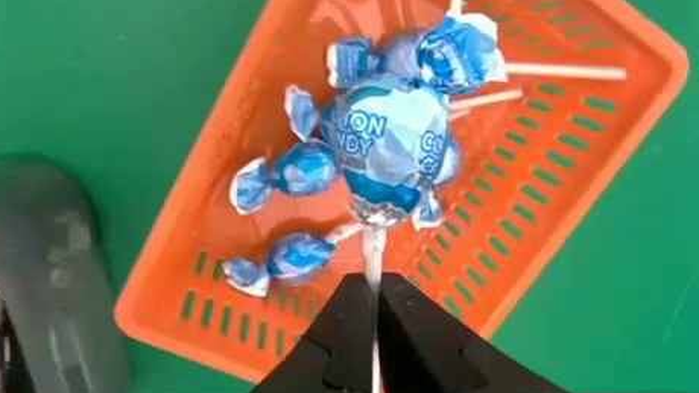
1. How far does the camera sit from the orange basket at x=564, y=116? A rough figure will do. Tell me briefly.
Estimated at 18 cm.
2. How far does the camera sit from the blue-wrapped lollipop at x=391, y=140? A rough figure will do. Tell me briefly.
Estimated at 8 cm.
3. How far does the camera sit from the spot at pixel x=503, y=158? A rough figure will do. Tell me briefly.
Estimated at 19 cm.
4. How far does the camera sit from the spot at pixel x=137, y=18? A rough figure will do. Tell me briefly.
Estimated at 17 cm.
